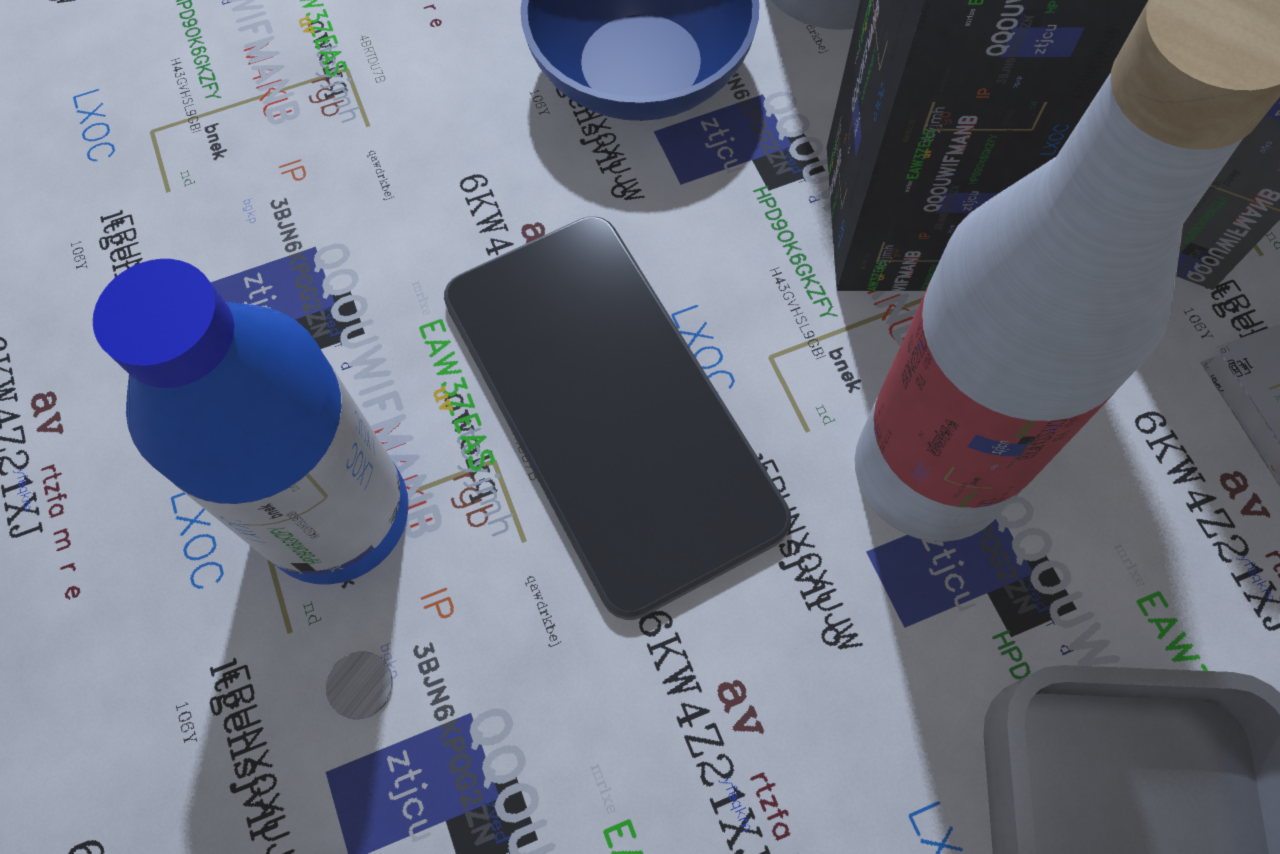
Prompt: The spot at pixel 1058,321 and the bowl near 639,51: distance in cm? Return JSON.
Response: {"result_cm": 29.0}

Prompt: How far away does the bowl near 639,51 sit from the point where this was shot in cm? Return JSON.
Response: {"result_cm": 48.6}

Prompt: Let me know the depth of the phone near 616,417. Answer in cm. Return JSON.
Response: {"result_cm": 41.1}

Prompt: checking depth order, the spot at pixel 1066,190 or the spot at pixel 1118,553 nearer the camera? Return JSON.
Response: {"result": "spot at pixel 1066,190"}

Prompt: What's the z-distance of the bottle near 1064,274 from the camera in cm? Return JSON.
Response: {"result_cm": 24.8}

